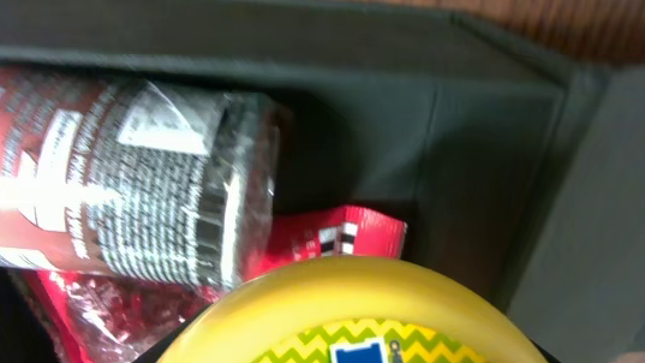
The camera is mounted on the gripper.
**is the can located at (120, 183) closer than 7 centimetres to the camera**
no

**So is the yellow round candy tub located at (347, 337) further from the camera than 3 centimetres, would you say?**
yes

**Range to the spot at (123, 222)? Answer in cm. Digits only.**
11

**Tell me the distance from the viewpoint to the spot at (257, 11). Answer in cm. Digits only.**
13

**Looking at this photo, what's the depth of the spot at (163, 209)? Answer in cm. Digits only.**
11

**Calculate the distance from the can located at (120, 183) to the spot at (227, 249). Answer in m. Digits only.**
0.03

